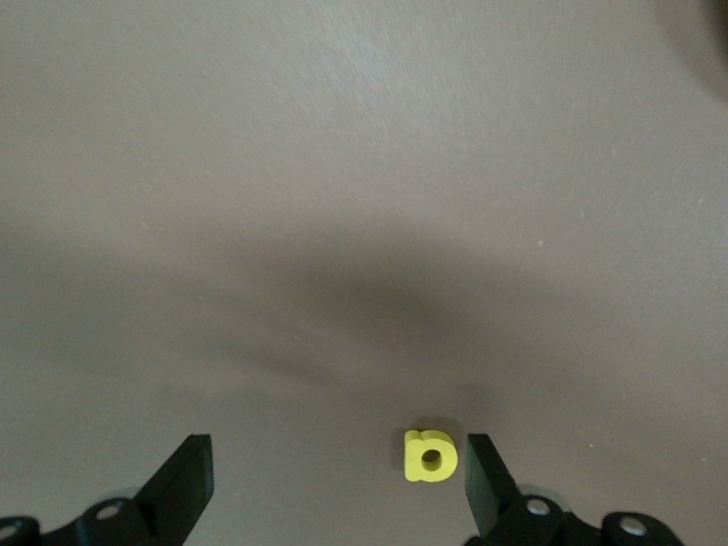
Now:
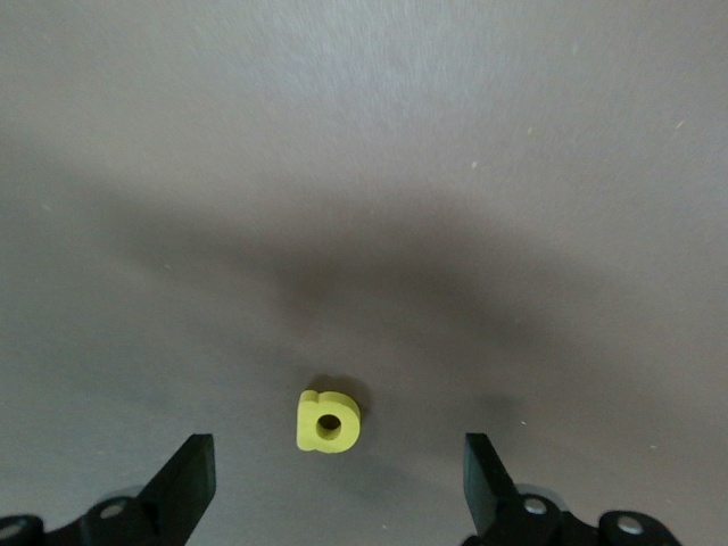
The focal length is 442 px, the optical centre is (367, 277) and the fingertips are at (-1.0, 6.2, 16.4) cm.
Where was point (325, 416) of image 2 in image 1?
[429, 451]
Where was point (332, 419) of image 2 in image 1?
[434, 453]
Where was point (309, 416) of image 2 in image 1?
[416, 452]
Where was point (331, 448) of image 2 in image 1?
[433, 478]
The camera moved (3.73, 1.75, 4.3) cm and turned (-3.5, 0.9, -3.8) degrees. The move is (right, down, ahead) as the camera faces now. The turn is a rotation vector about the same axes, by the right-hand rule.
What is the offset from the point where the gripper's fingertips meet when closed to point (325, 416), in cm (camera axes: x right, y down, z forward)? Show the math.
Same point in image 1: (429, 451)
Lens distortion: small
With the camera's turn undone = (429, 451) rotated by (3.5, -0.9, 3.8) degrees = (410, 424)
Disparity in x = 410 − 325 = 85 px
Pixels from centre = 410 − 367 = 43 px
Depth = (focal length × move right − pixels from centre × move ahead) ÷ disparity = (442 × 3.73 − 43 × 4.3) ÷ 85 = (1648.66 − 184.9) ÷ 85 = 1463.76 ÷ 85 = 17.2 cm
Right of the camera = (x − centre x) × depth ÷ focal length = (325 − 367) × 17.2 ÷ 442 = -1.6 cm
Down from the camera = (y − centre y) × depth ÷ focal length = (416 − 277) × 17.2 ÷ 442 = 5.4 cm
From the fingertips = (right, down, depth) − fingertips = (-1.6, 5.4, 17.2) − (-1.0, 6.2, 16.4) = (-0.6, -0.8, 0.8) cm
Between the fingers? maybe
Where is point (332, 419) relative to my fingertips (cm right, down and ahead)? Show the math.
Same point in image 1: (434, 453)
Lens distortion: small
With the camera's turn undone = (434, 453) rotated by (3.5, -0.9, 3.8) degrees = (415, 426)
Disparity in x = 415 − 332 = 83 px
Pixels from centre = 415 − 367 = 48 px
Depth = (focal length × move right − pixels from centre × move ahead) ÷ disparity = (442 × 3.73 − 48 × 4.3) ÷ 83 = (1648.66 − 206.4) ÷ 83 = 1442.26 ÷ 83 = 17.4 cm
Right of the camera = (x − centre x) × depth ÷ focal length = (332 − 367) × 17.4 ÷ 442 = -1.4 cm
Down from the camera = (y − centre y) × depth ÷ focal length = (419 − 277) × 17.4 ÷ 442 = 5.6 cm
From the fingertips = (right, down, depth) − fingertips = (-1.4, 5.6, 17.4) − (-1.0, 6.2, 16.4) = (-0.4, -0.6, 1.0) cm
Between the fingers? maybe
